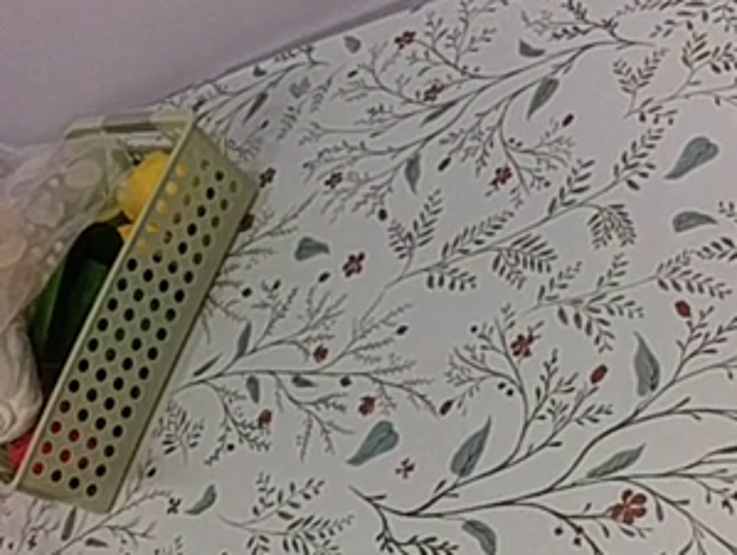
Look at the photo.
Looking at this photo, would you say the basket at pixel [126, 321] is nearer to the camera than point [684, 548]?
no
